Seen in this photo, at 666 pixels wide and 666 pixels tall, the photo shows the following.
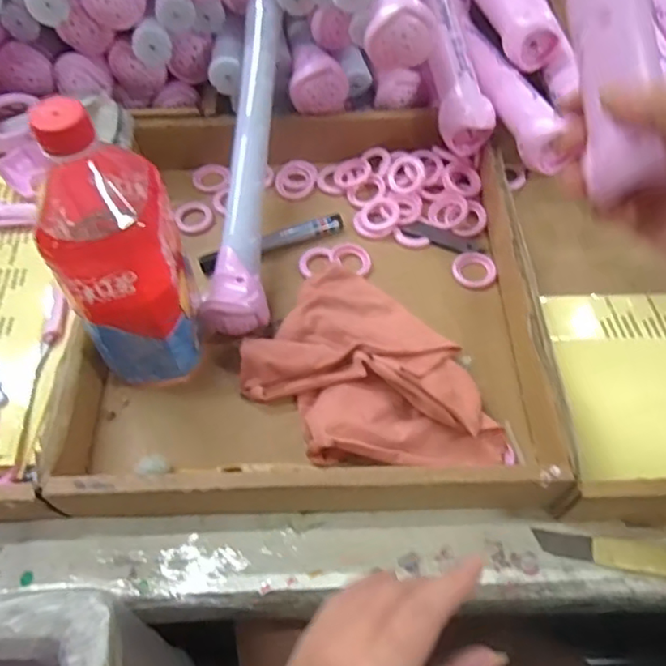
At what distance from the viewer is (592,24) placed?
309 mm

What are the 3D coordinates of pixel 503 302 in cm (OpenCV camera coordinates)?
(14.4, -2.5, 51.4)

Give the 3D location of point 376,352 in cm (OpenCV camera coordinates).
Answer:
(3.3, 1.5, 45.4)

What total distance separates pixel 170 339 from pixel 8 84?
13.75 inches

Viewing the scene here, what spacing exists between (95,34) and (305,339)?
358 millimetres

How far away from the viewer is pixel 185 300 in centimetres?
43.3

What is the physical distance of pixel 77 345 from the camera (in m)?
0.442

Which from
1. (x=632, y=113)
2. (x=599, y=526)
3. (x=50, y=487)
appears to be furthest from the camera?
(x=599, y=526)

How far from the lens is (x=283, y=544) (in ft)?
1.344

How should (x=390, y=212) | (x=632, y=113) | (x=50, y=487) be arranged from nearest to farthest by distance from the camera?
(x=632, y=113), (x=50, y=487), (x=390, y=212)

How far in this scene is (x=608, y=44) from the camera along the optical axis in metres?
0.307

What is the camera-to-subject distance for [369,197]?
60.0 centimetres

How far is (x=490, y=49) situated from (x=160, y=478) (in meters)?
0.490

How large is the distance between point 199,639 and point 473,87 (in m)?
0.647

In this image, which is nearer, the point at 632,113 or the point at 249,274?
the point at 632,113

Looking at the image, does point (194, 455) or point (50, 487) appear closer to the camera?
point (50, 487)

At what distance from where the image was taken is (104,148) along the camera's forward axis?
0.356m

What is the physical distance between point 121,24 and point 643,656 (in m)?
1.167

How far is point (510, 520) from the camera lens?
418mm

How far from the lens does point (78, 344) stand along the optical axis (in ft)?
1.452

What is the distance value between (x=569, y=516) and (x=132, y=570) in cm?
30.6

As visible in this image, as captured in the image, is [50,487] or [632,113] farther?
[50,487]

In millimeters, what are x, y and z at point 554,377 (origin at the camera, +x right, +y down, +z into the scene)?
(155, 32, 421)
